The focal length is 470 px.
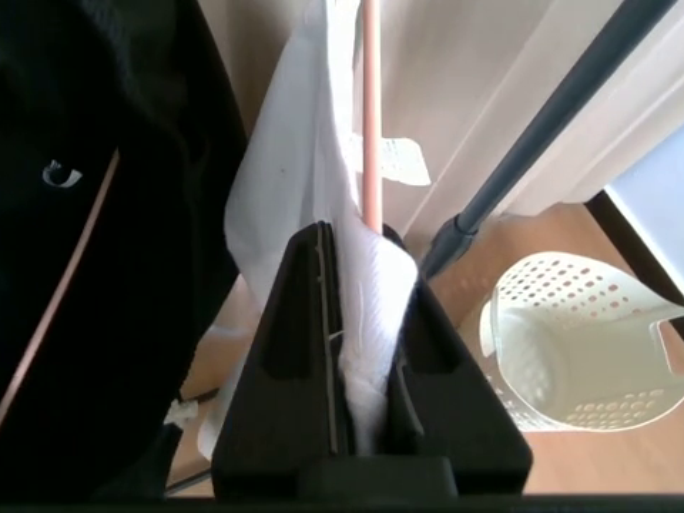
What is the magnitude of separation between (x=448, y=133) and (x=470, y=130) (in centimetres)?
4.3

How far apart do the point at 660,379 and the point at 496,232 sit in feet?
1.819

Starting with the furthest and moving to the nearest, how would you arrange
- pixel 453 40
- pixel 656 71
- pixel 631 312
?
pixel 631 312, pixel 656 71, pixel 453 40

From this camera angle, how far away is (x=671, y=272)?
1290 millimetres

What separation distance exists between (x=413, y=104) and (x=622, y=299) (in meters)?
0.754

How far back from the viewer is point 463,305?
125.7 cm

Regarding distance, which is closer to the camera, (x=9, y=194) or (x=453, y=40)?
(x=9, y=194)

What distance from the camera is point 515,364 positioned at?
1192 mm

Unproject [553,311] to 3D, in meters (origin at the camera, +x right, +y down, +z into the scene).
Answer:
(0.527, 0.138, 1.193)

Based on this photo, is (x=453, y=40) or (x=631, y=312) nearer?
(x=453, y=40)

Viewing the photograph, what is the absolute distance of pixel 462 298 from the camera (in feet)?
4.155

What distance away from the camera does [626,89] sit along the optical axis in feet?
2.724

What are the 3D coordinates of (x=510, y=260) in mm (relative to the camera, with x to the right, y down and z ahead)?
(472, 10, 1337)

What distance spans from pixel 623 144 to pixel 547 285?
1.203 feet

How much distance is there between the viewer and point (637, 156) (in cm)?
122.4

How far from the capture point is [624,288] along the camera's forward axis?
104.5cm

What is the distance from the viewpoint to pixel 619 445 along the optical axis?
1182 mm

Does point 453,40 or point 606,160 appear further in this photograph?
point 606,160

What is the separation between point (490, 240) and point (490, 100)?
0.760 meters

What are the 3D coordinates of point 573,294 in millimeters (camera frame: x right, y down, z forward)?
(544, 89, 1129)

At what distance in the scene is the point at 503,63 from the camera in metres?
0.585

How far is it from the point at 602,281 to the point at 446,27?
2.609ft

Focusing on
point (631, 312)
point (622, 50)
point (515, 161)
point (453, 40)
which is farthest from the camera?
point (631, 312)
